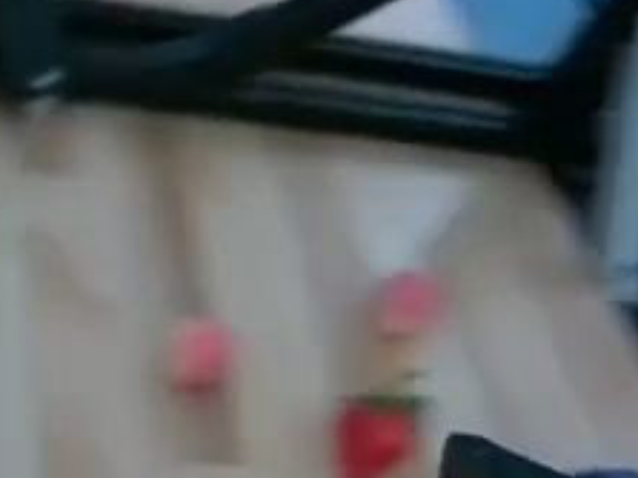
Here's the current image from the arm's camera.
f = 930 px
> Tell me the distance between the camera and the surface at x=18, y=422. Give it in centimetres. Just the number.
34.0
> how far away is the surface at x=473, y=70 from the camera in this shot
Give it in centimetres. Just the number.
62.2
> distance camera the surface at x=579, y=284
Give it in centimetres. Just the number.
54.5
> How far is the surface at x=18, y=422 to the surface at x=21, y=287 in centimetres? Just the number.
6.9
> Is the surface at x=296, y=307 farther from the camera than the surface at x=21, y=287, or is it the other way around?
surface at x=296, y=307
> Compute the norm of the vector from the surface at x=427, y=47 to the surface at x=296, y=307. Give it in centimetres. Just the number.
24.5
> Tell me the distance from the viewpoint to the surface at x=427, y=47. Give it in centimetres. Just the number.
62.3
